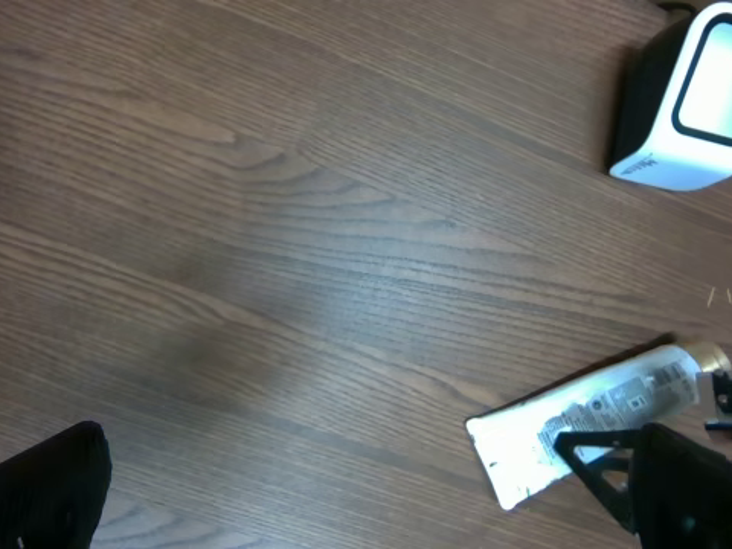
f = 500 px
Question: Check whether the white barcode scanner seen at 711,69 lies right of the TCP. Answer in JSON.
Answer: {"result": true}

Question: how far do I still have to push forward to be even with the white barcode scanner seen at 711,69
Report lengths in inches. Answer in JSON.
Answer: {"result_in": 12.6}

